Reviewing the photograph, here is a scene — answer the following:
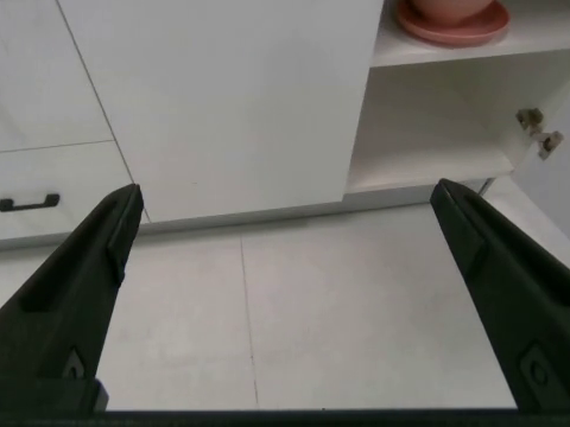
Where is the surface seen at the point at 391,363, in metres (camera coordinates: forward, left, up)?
(0.713, -0.191, -0.272)

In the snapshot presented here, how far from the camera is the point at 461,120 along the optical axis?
956mm

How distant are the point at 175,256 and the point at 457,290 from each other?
1.952 ft

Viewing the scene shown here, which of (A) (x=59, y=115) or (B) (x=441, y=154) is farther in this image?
(B) (x=441, y=154)

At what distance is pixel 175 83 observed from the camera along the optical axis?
0.532 meters

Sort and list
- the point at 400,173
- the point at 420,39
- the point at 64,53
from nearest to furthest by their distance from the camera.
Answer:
the point at 64,53, the point at 420,39, the point at 400,173

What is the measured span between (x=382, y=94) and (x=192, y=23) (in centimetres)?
66.2

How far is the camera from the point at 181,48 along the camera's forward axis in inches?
19.46

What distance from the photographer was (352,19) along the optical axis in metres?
0.510

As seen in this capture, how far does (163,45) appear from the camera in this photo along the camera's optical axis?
0.487 metres

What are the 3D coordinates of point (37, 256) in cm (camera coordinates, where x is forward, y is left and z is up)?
(82.9, 54.8, -9.6)

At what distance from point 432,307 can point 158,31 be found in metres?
0.684

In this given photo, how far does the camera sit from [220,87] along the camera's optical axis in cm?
55.0

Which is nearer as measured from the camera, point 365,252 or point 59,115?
point 59,115

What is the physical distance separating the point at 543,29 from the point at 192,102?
0.575 metres

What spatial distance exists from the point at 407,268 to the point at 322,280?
186 millimetres

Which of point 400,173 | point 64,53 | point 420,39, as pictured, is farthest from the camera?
point 400,173

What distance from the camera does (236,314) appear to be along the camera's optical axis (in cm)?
76.1

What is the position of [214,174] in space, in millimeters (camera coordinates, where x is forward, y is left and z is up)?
(684, 125, 67)

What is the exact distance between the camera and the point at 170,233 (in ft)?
2.891

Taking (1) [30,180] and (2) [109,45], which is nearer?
(2) [109,45]

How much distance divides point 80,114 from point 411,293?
2.232ft

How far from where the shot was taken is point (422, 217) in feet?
3.063
